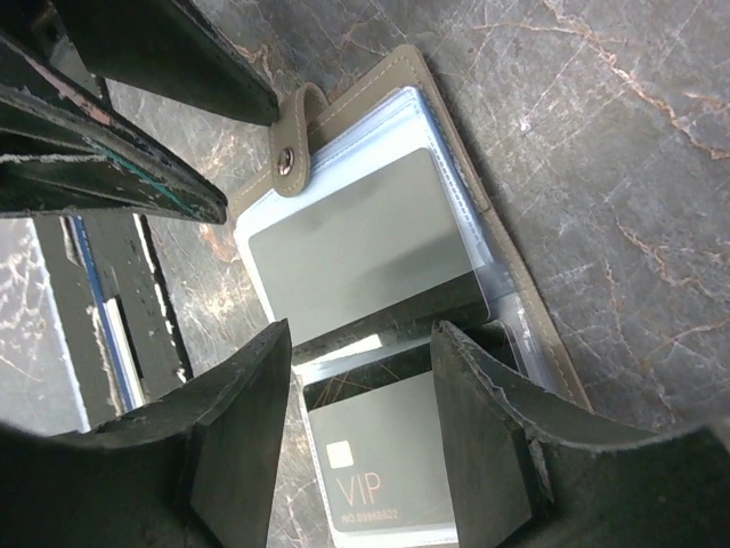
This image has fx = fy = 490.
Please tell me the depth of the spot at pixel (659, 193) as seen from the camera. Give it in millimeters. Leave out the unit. 123
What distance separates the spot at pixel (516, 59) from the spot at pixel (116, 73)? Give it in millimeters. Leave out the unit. 138
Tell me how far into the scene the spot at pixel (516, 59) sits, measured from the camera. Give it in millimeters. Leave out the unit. 140
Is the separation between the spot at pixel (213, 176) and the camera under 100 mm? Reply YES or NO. NO
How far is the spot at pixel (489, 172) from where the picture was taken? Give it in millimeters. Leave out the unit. 148
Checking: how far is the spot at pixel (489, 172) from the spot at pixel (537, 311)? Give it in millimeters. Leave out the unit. 43
